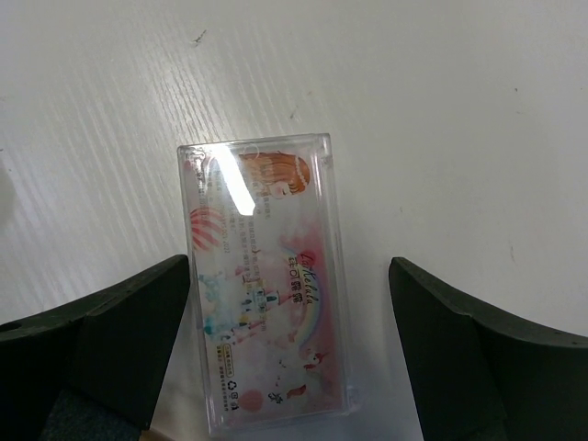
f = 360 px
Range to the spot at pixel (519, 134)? 16.9 centimeters.
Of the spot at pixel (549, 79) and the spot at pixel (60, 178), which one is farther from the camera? The spot at pixel (549, 79).
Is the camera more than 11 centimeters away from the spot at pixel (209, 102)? Yes.
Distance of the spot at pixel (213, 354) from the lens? 14.2 centimeters.
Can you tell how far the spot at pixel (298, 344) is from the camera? 14.6 centimeters.
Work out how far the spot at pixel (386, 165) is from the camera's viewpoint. 16.2 centimeters.
